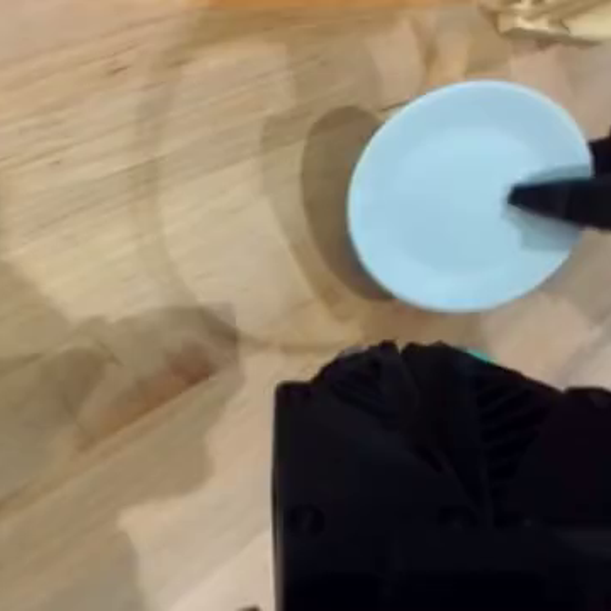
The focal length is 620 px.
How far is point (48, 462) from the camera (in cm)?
26.1
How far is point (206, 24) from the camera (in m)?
0.294
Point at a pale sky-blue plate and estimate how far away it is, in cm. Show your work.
Pixel: (457, 252)
Edges: (444, 310), (490, 83)
Size in the image = √((490 - 444)² + (310 - 83)²) = 232 px
True size ≈ 10.7 cm
Depth = focal length · true size / size in the image = 620 · 10.7 / 232 = 28.6 cm
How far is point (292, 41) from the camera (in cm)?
32.4
